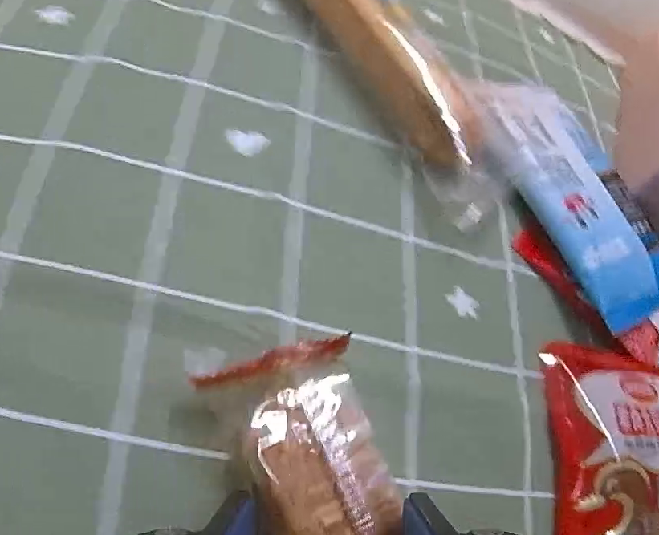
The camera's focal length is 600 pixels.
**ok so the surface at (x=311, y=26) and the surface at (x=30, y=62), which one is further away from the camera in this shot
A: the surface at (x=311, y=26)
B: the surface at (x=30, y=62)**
A: the surface at (x=311, y=26)

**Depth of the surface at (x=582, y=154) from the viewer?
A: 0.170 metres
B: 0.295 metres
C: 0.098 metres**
B: 0.295 metres

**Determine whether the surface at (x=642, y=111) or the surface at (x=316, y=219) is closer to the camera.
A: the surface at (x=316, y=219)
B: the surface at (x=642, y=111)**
A: the surface at (x=316, y=219)

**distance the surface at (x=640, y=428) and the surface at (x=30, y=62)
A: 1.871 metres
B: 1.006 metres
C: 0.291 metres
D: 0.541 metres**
C: 0.291 metres

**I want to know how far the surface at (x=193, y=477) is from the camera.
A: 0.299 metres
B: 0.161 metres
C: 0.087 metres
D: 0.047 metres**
B: 0.161 metres

